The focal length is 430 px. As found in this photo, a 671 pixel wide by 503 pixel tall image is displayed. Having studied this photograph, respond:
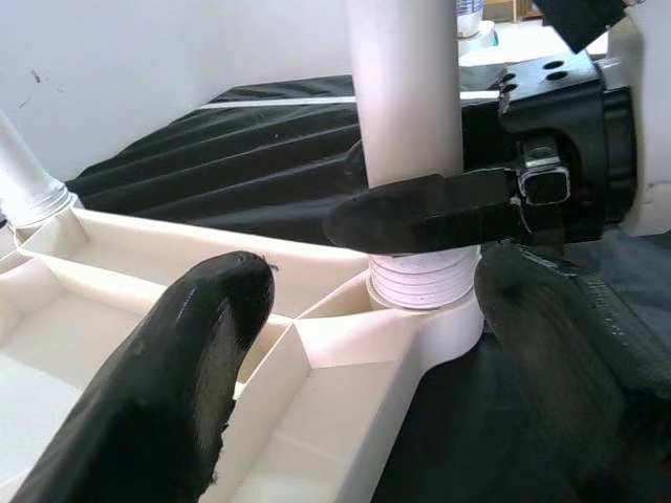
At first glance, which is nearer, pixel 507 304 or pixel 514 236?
pixel 507 304

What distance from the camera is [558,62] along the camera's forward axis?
132 millimetres

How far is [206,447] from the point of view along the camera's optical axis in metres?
0.066

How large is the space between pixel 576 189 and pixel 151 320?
11.0 centimetres

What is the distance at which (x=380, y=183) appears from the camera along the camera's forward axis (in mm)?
146

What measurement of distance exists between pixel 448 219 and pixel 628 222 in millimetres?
51

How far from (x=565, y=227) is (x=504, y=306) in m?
0.050

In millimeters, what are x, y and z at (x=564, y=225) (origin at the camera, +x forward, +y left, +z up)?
(121, -63, 8)

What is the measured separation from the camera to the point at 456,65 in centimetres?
13.0

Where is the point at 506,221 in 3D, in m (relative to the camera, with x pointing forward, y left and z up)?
(0.119, -0.046, 0.009)

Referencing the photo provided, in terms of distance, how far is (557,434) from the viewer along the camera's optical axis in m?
0.071

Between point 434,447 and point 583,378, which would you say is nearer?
point 583,378

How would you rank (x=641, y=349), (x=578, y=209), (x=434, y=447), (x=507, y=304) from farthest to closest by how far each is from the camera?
1. (x=434, y=447)
2. (x=578, y=209)
3. (x=507, y=304)
4. (x=641, y=349)

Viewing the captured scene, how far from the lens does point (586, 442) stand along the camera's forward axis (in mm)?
64

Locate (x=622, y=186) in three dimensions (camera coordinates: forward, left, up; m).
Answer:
(0.112, -0.074, 0.018)

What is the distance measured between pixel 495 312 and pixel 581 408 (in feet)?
0.099

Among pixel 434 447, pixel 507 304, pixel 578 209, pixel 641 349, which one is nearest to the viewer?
pixel 641 349

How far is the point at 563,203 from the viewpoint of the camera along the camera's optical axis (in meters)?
0.118

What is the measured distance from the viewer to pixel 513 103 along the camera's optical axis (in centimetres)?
11.8

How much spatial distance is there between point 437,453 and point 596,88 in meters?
0.148

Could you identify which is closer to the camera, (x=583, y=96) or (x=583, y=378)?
(x=583, y=378)

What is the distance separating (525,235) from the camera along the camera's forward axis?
0.398 ft

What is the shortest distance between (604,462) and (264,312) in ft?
0.227
